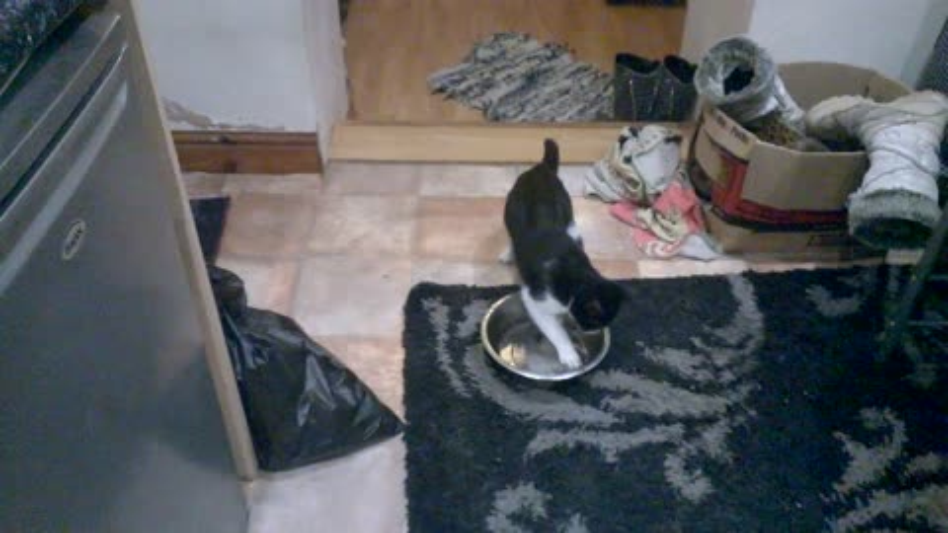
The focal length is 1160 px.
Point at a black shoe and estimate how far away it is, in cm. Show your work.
Position in the image: (634, 87)
Edge pixels: (631, 121), (638, 56)
Size in the image = √((638 - 631)² + (121 - 56)²) = 65 px
Actual size ≈ 16.5 cm
Distance from the camera = focal length · actual size / size in the image = 1160 · 16.5 / 65 = 294.5 cm
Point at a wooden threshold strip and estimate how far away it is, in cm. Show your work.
Position in the image: (471, 143)
Edge pixels: (330, 145), (615, 141)
Size in the image = √((615 - 330)² + (145 - 141)²) = 285 px
Actual size ≈ 69.3 cm
Distance from the camera = focal length · actual size / size in the image = 1160 · 69.3 / 285 = 282.1 cm
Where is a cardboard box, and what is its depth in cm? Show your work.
Position in the image: (781, 168)
Edge pixels: (713, 204), (897, 81)
Size in the image = √((897 - 713)² + (204 - 81)²) = 221 px
Actual size ≈ 46.1 cm
Distance from the camera = focal length · actual size / size in the image = 1160 · 46.1 / 221 = 242.0 cm
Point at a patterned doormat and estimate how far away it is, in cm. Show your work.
Position in the image: (526, 81)
Edge pixels: (433, 74), (611, 93)
Size in the image = √((611 - 433)² + (93 - 74)²) = 179 px
Actual size ≈ 49.5 cm
Distance from the camera = focal length · actual size / size in the image = 1160 · 49.5 / 179 = 320.8 cm
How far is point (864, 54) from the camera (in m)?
2.621
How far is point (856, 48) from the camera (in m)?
2.612
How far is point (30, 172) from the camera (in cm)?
140.3
